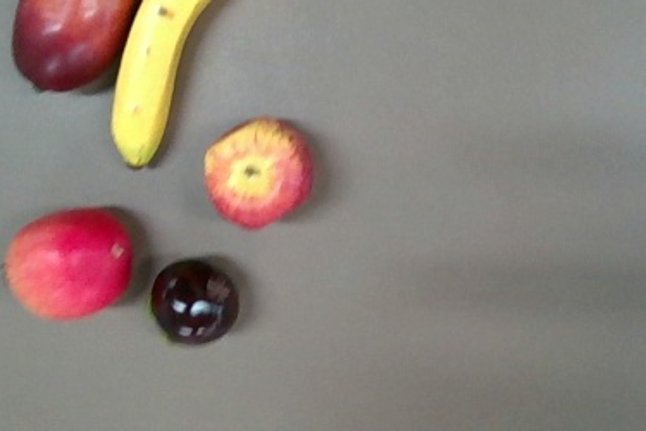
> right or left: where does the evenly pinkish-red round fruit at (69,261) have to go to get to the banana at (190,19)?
right
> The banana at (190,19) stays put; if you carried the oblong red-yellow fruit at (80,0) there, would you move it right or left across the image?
right
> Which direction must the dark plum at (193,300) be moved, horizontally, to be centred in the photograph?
right
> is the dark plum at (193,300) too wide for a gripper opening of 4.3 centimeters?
yep
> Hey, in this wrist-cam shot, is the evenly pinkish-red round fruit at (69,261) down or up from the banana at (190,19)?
down
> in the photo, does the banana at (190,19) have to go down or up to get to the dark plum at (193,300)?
down
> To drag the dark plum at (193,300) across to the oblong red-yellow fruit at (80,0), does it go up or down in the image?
up
